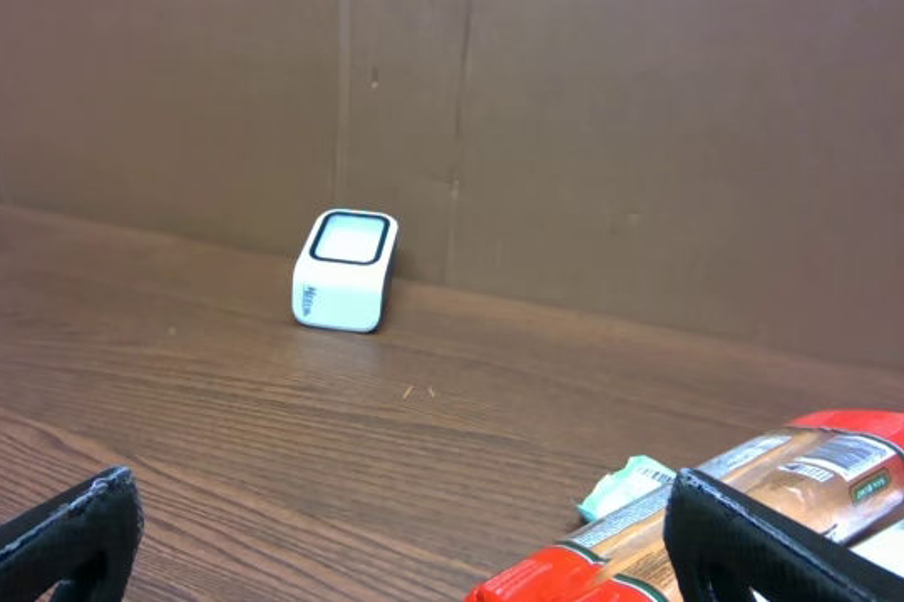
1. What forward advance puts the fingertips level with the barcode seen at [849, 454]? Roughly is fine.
Roughly 15 cm ahead of the tips.
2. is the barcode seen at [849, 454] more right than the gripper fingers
yes
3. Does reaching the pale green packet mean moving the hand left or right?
Right, no doubt.
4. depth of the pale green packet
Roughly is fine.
I'd estimate 34 cm.
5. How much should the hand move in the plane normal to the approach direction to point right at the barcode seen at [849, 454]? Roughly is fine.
The gripper should go 24 cm to the right and 12 cm down.
